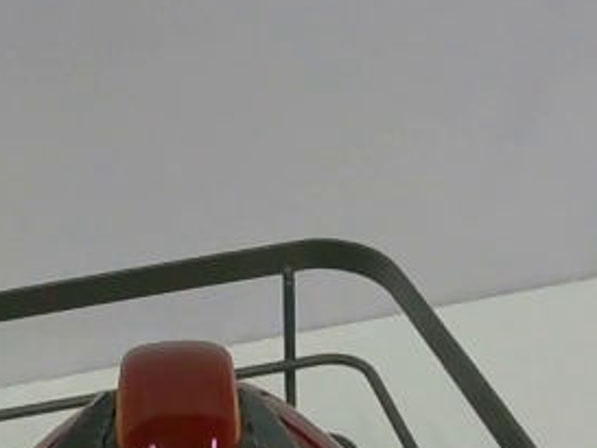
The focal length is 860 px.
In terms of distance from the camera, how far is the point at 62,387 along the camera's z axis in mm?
376

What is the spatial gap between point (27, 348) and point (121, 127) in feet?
0.377

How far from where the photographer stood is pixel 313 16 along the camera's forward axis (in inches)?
13.42

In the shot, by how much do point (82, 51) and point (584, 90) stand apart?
21.2 centimetres

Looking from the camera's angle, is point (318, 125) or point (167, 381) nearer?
point (167, 381)

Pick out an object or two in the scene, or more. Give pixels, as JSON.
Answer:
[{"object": "dish rack", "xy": [12, 304]}]

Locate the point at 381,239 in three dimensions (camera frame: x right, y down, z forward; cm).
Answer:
(3.6, 0.8, 39.7)

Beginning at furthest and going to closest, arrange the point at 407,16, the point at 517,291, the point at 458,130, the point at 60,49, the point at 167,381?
the point at 517,291, the point at 458,130, the point at 407,16, the point at 60,49, the point at 167,381

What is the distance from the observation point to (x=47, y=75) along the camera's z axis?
1.060 ft

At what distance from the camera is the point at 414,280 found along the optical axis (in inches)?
16.26

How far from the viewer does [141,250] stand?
369 mm

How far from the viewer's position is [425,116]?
374 mm

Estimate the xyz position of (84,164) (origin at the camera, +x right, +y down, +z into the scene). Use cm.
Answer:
(-8.8, -2.4, 34.4)

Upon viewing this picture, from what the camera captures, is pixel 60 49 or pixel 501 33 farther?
pixel 501 33

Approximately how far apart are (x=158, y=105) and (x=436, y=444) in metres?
0.171

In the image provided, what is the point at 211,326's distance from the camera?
1.298 ft

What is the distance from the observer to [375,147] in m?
0.374

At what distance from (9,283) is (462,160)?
0.671 feet
